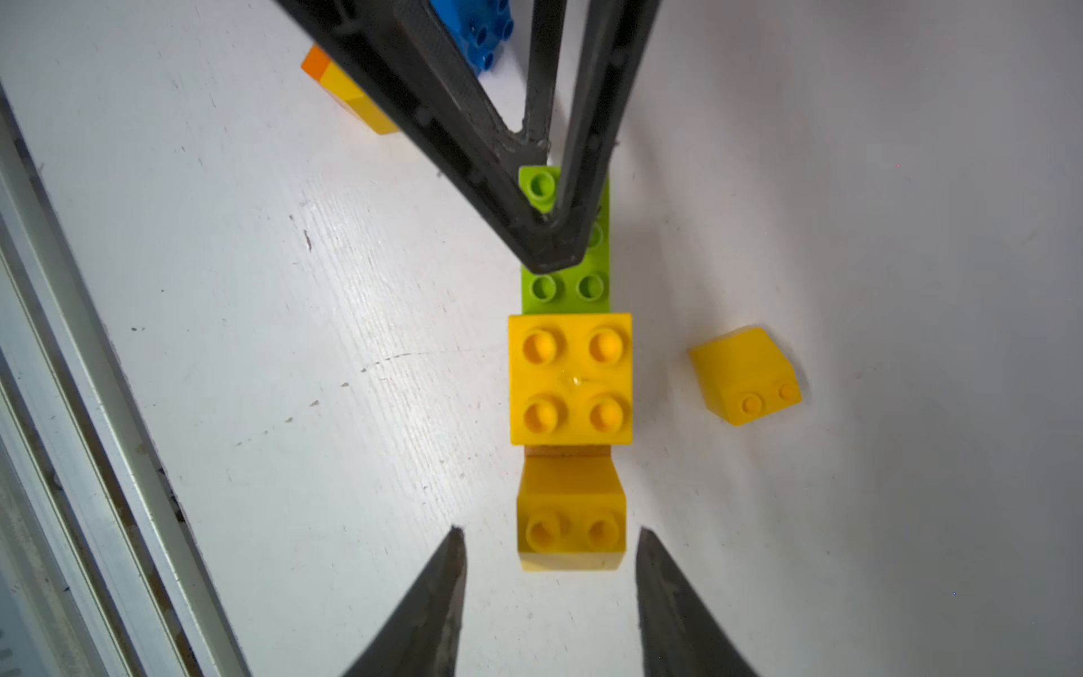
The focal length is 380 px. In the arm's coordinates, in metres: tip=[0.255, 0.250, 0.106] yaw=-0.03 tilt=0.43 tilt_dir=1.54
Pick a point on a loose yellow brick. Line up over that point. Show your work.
Loose yellow brick: pixel (743, 376)
Spot straight below the gripper: (545, 536)
Gap right in the image ~ 0.086 m
Gap up in the image ~ 0.034 m
Image right, in the arm's axes = (cos(yaw), sin(yaw)) = (cos(-0.03), sin(-0.03)) = (1.000, -0.030)
Image up, in the arm's axes = (-sin(yaw), cos(yaw)) = (0.030, 1.000)
Move = gap right * image right + gap up * image up = 0.086 * (1.000, -0.030) + 0.034 * (0.030, 1.000) = (0.087, 0.031) m
Goal = tip + move = (0.255, 0.250) + (0.087, 0.031) = (0.342, 0.281) m
Length of the move = sqrt(0.087**2 + 0.031**2) = 0.092 m
Lined up already (within 0.02 m)? 0.092 >= 0.02, so no
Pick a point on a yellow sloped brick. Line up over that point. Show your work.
Yellow sloped brick: pixel (572, 510)
Spot straight below the gripper: (545, 536)
Gap right in the image ~ 0.008 m
Gap up in the image ~ 0.006 m
Image right, in the arm's axes = (cos(yaw), sin(yaw)) = (cos(-0.03), sin(-0.03)) = (1.000, -0.030)
Image up, in the arm's axes = (-sin(yaw), cos(yaw)) = (0.030, 1.000)
Move = gap right * image right + gap up * image up = 0.008 * (1.000, -0.030) + 0.006 * (0.030, 1.000) = (0.008, 0.006) m
Goal = tip + move = (0.255, 0.250) + (0.008, 0.006) = (0.263, 0.256) m
Length of the move = sqrt(0.008**2 + 0.006**2) = 0.010 m
Lined up already (within 0.02 m)? 0.010 < 0.02, so yes
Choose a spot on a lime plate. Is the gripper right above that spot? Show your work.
Lime plate: pixel (567, 289)
Spot straight below the gripper: (545, 536)
Gap right in the image ~ 0.006 m
Gap up in the image ~ 0.063 m
Image right, in the arm's axes = (cos(yaw), sin(yaw)) = (cos(-0.03), sin(-0.03)) = (1.000, -0.030)
Image up, in the arm's axes = (-sin(yaw), cos(yaw)) = (0.030, 1.000)
Move = gap right * image right + gap up * image up = 0.006 * (1.000, -0.030) + 0.063 * (0.030, 1.000) = (0.008, 0.063) m
Goal = tip + move = (0.255, 0.250) + (0.008, 0.063) = (0.263, 0.313) m
Length of the move = sqrt(0.008**2 + 0.063**2) = 0.064 m
Lined up (within 0.02 m)? 0.064 >= 0.02, so no
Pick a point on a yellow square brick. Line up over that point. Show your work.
Yellow square brick: pixel (572, 378)
Spot straight below the gripper: (545, 536)
Gap right in the image ~ 0.007 m
Gap up in the image ~ 0.041 m
Image right, in the arm's axes = (cos(yaw), sin(yaw)) = (cos(-0.03), sin(-0.03)) = (1.000, -0.030)
Image up, in the arm's axes = (-sin(yaw), cos(yaw)) = (0.030, 1.000)
Move = gap right * image right + gap up * image up = 0.007 * (1.000, -0.030) + 0.041 * (0.030, 1.000) = (0.008, 0.041) m
Goal = tip + move = (0.255, 0.250) + (0.008, 0.041) = (0.263, 0.291) m
Length of the move = sqrt(0.008**2 + 0.041**2) = 0.042 m
Lined up already (within 0.02 m)? 0.042 >= 0.02, so no
